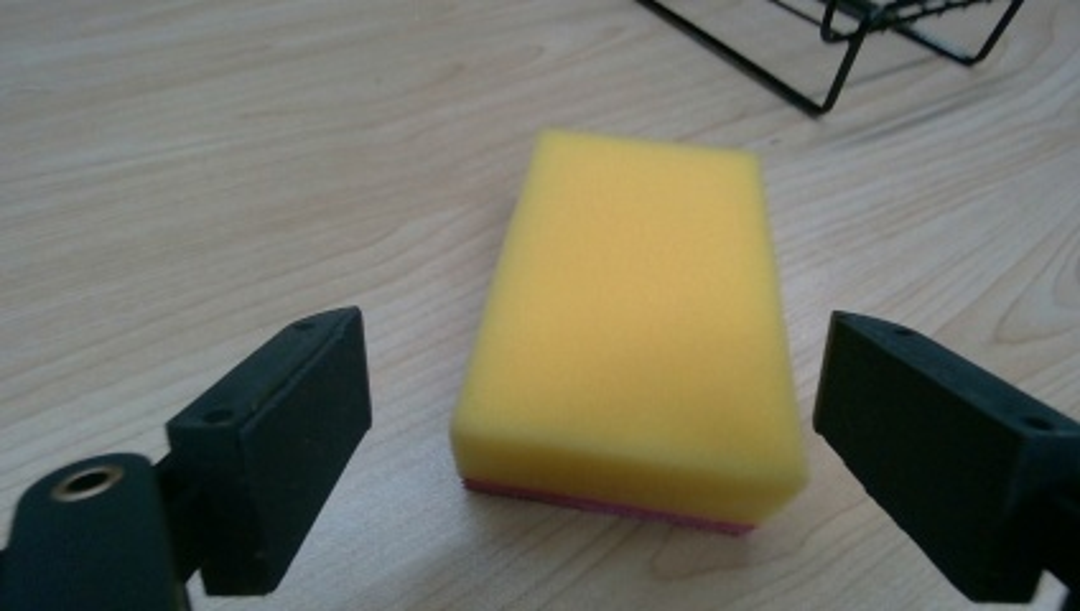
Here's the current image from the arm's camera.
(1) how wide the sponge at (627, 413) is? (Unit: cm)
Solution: 6.8 cm
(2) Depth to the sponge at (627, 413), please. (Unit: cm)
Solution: 11.1 cm
